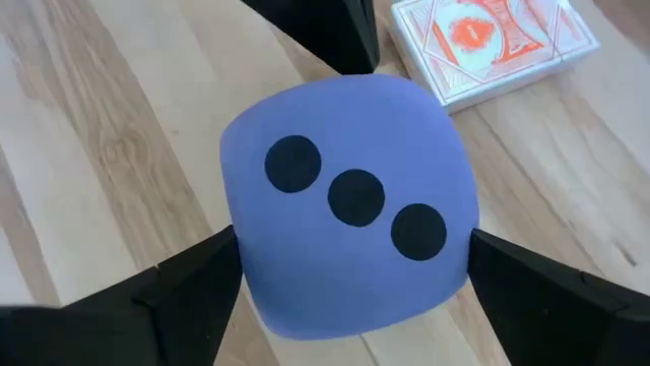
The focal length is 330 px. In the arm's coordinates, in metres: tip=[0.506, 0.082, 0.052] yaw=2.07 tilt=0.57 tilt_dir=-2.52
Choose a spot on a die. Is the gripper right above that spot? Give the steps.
Die: pixel (350, 204)
Going straight down, the gripper lands at: (356, 240)
Offset right in the picture ≈ -0.003 m
Offset up in the picture ≈ 0.009 m
Picture right, in the arm's axes = (cos(yaw), sin(yaw)) = (cos(2.07), sin(2.07)) = (-0.479, 0.878)
Picture up, in the arm's axes = (-sin(yaw), cos(yaw)) = (-0.878, -0.479)
Move = offset right × picture right + offset up × picture up = -0.003 × (-0.479, 0.878) + 0.009 × (-0.878, -0.479) = (-0.006, -0.007) m
New position = tip + move = (0.506, 0.082) + (-0.006, -0.007) = (0.500, 0.075) m
Length of the move = √((-0.006)² + (-0.007)²) = 0.009 m
Lined up (within 0.02 m)? 0.009 < 0.02, so yes
